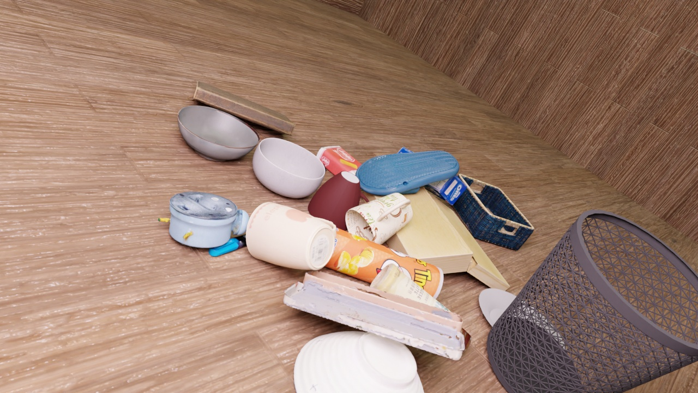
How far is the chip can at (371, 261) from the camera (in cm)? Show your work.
Edges: (334, 248), (441, 288)
Real size parallel to the image plane ≈ 18.2 cm
Size in the image = √((441 − 334)² + (288 − 248)²) = 114 px
Focal length ≈ 500 px
Distance = focal length × real size / size in the image = 500 × 18.2 / 114 = 79.8 cm
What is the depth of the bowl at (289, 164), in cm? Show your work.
Edges: (254, 151), (320, 184)
Real size parallel to the image plane ≈ 13.5 cm
Size in the image = √((320 − 254)² + (184 − 151)²) = 74 px
Distance = focal length × real size / size in the image = 500 × 13.5 / 74 = 91.2 cm
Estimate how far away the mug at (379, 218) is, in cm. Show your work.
Edges: (348, 231), (411, 207)
Real size parallel to the image plane ≈ 11.7 cm
Size in the image = √((411 − 348)² + (231 − 207)²) = 67 px
Distance = focal length × real size / size in the image = 500 × 11.7 / 67 = 87.3 cm
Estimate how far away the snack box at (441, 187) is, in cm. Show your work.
Edges: (402, 147), (460, 196)
Real size parallel to the image plane ≈ 17.8 cm
Size in the image = √((460 − 402)² + (196 − 147)²) = 76 px
Distance = focal length × real size / size in the image = 500 × 17.8 / 76 = 117.1 cm
